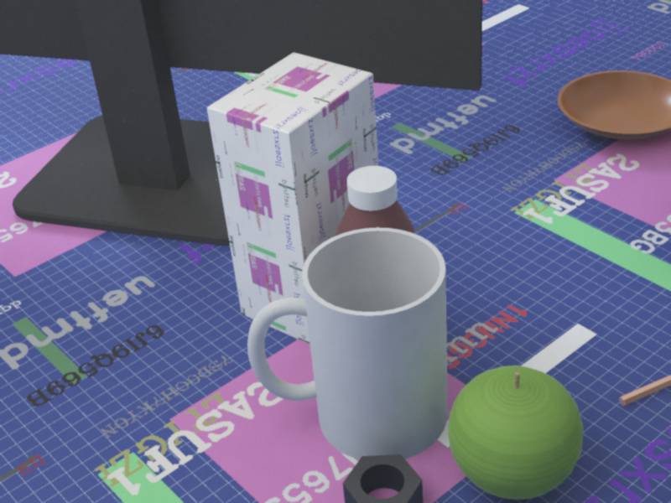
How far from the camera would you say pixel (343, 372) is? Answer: 57.4 cm
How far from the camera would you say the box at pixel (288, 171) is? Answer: 61.7 cm
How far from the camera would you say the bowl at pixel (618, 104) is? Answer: 92.3 cm
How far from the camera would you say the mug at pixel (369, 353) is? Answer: 55.9 cm
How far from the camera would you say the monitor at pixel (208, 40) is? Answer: 78.7 cm
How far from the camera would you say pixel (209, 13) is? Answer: 77.2 cm
